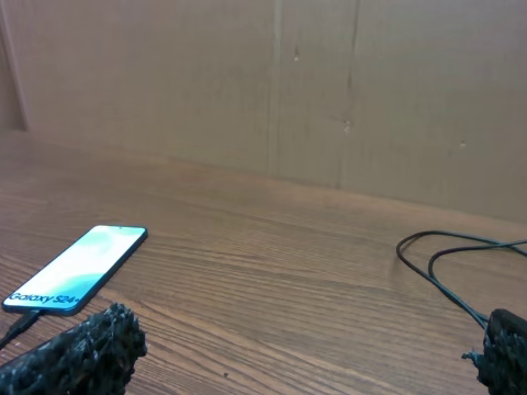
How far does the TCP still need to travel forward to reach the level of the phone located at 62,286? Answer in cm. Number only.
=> 22.4
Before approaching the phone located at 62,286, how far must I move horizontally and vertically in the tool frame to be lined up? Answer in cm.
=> 26.7 to the left / 17.0 down
